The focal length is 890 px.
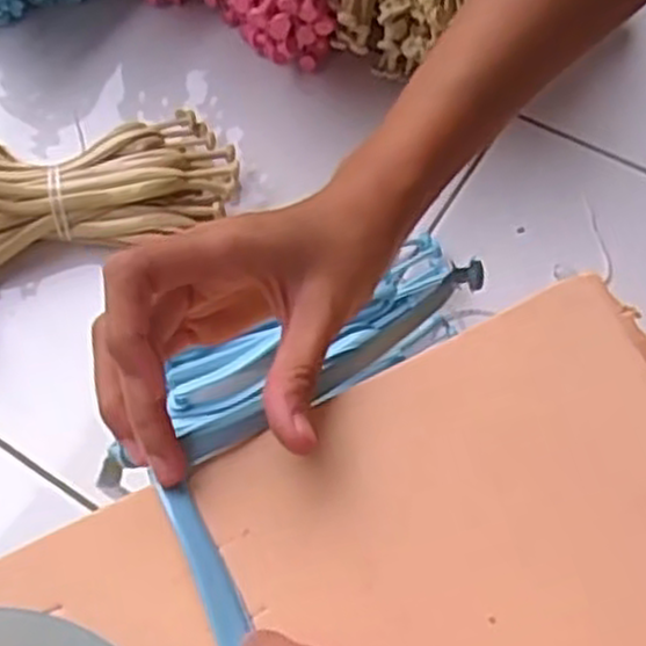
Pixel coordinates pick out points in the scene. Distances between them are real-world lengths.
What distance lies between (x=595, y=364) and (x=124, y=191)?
1.221 ft

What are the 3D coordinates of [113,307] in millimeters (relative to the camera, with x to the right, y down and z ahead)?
(-64, -5, 266)

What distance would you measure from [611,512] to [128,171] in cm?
40.3

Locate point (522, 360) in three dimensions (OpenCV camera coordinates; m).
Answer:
(0.067, 0.012, 0.300)

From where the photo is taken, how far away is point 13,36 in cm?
69.3

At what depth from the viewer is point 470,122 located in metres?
0.339

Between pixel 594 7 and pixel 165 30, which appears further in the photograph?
pixel 165 30

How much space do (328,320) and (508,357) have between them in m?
0.061

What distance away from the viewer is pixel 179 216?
587mm

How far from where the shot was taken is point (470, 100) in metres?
0.335

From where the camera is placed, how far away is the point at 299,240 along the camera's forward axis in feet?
0.979

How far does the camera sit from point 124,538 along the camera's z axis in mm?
280

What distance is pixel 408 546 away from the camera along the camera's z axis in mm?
279

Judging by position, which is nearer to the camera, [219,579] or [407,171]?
[219,579]

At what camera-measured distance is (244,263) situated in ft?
0.942

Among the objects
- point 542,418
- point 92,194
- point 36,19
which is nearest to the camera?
point 542,418

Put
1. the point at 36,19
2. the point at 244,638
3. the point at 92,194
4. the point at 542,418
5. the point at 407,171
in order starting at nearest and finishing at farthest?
1. the point at 244,638
2. the point at 542,418
3. the point at 407,171
4. the point at 92,194
5. the point at 36,19

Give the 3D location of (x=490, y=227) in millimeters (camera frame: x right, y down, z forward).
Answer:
(113, -65, 604)

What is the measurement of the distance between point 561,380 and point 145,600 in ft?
0.495

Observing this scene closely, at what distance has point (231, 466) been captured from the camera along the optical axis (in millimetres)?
291

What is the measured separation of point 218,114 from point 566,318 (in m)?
0.554

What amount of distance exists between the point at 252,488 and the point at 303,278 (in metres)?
0.070

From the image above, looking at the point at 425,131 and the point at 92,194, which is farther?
the point at 92,194
